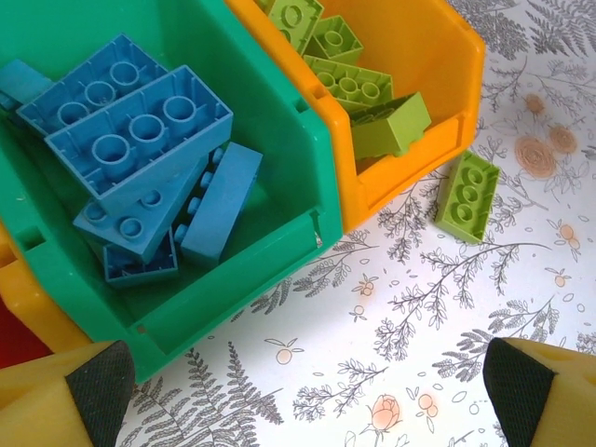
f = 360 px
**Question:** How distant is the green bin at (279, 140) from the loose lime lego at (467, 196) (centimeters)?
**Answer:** 15.3 cm

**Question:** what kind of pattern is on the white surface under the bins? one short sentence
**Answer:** It has a botanical print of thin dark leafy sprigs with a few peach-coloured flowers and fruit.

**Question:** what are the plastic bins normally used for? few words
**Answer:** storing and sorting small parts

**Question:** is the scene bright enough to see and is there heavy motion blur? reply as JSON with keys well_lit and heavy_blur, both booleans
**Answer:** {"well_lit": true, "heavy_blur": false}

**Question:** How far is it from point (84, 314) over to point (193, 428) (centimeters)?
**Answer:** 9.1 cm

